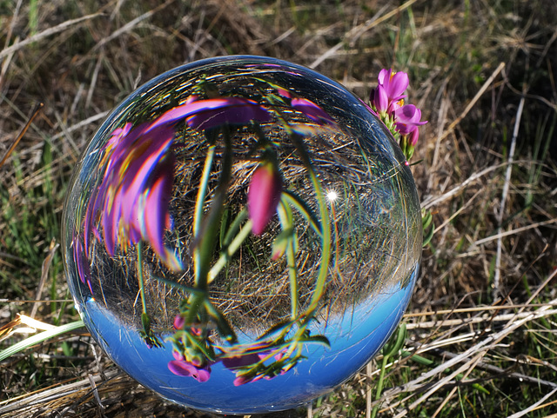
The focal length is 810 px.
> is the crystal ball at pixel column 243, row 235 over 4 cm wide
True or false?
true
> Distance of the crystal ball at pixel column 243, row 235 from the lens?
17.1 cm
